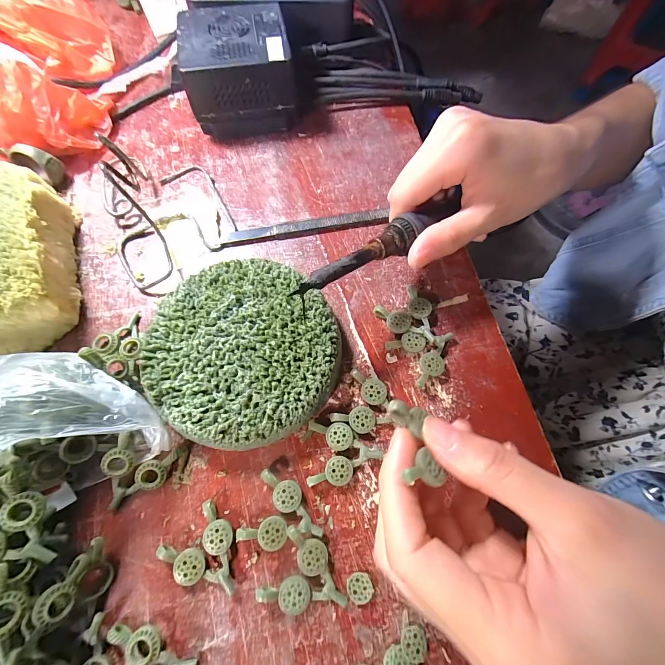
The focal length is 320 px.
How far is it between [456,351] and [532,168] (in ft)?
0.340

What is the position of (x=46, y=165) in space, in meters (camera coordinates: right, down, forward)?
(-0.195, -0.114, 0.216)

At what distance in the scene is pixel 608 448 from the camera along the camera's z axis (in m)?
0.281

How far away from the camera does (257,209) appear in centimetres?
22.8

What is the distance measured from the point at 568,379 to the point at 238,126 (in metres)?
0.385

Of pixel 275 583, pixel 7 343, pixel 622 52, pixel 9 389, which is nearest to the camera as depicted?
pixel 9 389

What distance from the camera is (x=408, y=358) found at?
0.187m

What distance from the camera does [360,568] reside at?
0.148 meters

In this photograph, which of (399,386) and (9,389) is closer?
(9,389)

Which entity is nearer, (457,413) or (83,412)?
(83,412)

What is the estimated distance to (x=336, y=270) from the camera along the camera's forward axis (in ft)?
0.510

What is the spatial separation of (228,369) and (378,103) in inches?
10.18

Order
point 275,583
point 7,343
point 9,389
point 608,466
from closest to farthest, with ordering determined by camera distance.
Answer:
point 9,389 → point 275,583 → point 7,343 → point 608,466

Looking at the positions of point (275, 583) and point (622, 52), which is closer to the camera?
point (275, 583)

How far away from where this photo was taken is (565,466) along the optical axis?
31.3 cm

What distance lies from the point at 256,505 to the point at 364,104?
1.015 feet

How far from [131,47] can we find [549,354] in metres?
0.507

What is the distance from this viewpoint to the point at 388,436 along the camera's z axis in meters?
0.171

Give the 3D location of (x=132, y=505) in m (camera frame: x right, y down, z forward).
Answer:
(-0.100, 0.086, 0.158)

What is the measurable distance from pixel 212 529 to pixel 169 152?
26.3cm

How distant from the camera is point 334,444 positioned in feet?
0.538

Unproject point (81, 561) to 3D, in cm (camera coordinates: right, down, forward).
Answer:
(-11.0, 10.0, 13.8)

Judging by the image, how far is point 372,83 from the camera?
0.270 meters
